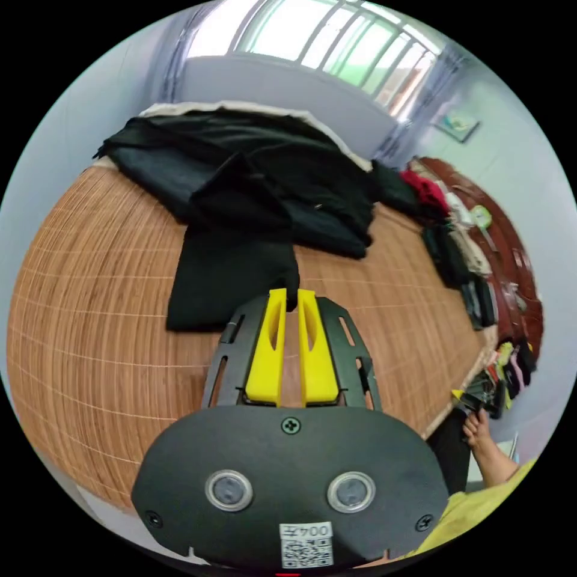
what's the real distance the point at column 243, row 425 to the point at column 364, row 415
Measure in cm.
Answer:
4.1
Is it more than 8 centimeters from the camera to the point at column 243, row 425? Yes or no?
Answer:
no
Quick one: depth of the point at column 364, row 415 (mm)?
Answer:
46
